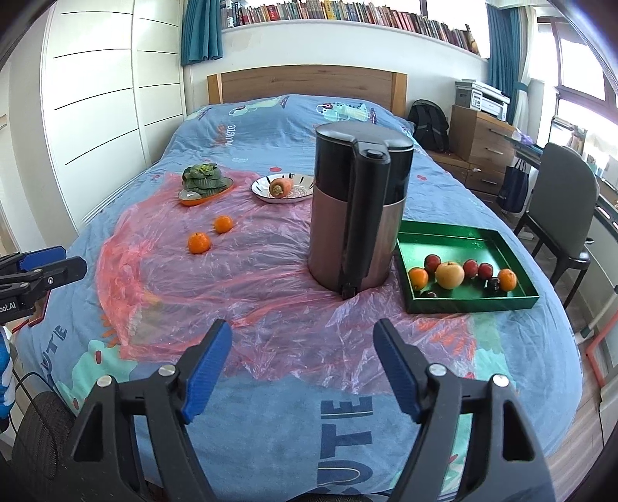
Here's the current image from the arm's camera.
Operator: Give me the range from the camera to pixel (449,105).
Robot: 138.9cm
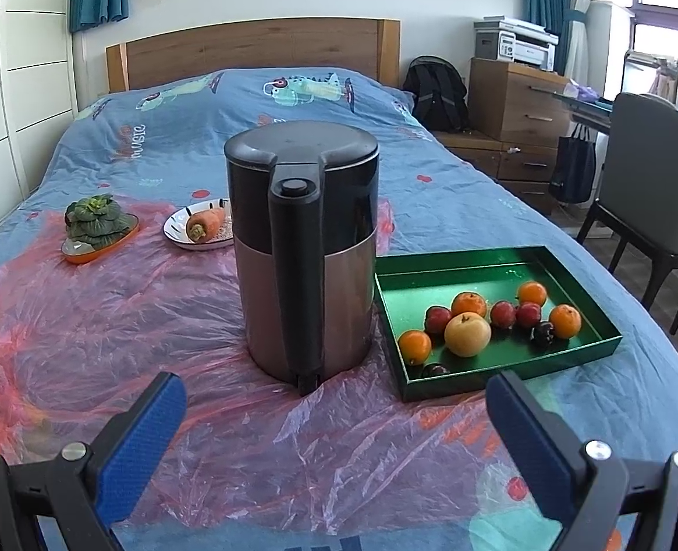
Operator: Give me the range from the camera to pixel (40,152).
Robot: 119.1cm
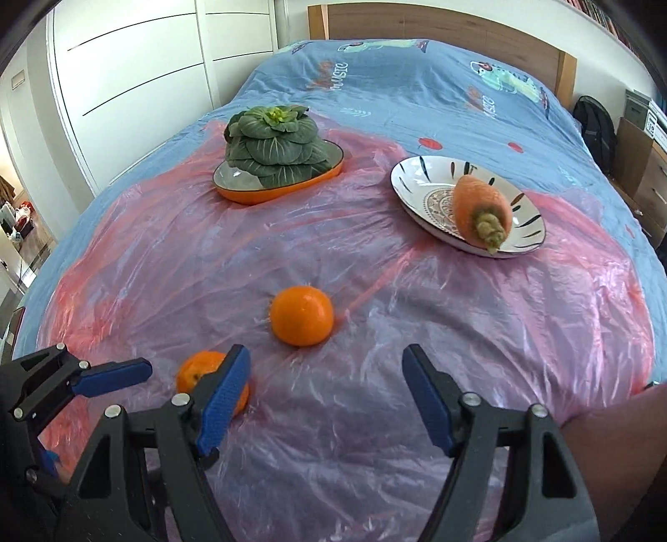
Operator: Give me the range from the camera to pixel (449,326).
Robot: 15.7cm
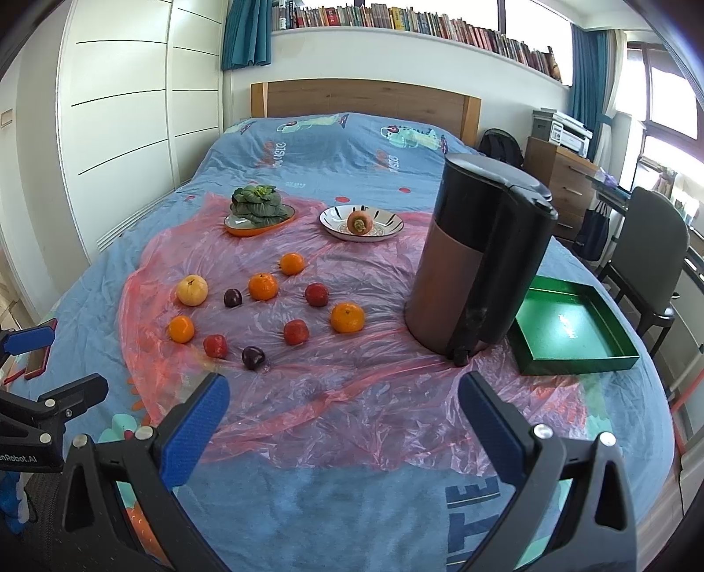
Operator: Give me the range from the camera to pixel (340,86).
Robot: 138.4cm
